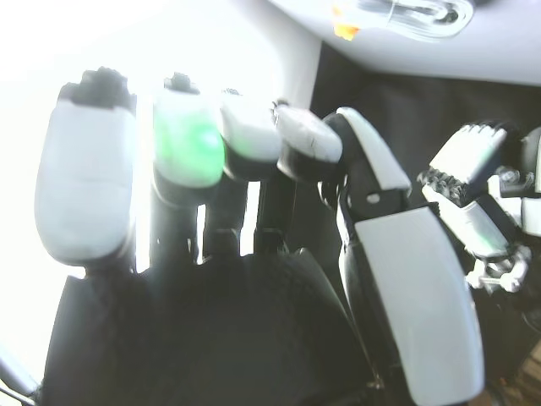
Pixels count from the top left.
For the spot at pixel column 370, row 86 versus the spot at pixel column 276, row 45, the deeper object is the spot at pixel column 370, row 86.
The actual distance between the spot at pixel column 447, row 113 and the spot at pixel column 525, row 68 is close to 23.0 centimetres.
From where the picture was taken, the spot at pixel column 300, row 53 is about 60.6 centimetres away.
The distance from the camera to the spot at pixel column 447, row 113 is 66.9 centimetres.
As far as I can tell, the spot at pixel column 401, row 64 is 63.6 centimetres from the camera.
From the viewpoint of this photo, the spot at pixel column 525, row 68 is 43.9 centimetres away.
Measured from the camera, the spot at pixel column 471, row 31 is 38.6 centimetres away.
